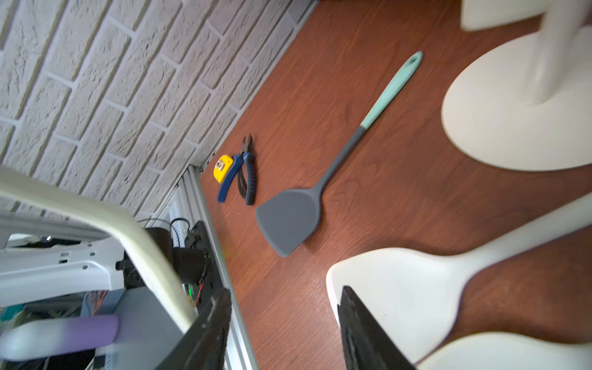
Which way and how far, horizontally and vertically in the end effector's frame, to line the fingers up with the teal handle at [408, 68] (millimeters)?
159 right, 90 up
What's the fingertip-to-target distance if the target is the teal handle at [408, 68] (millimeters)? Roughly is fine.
306
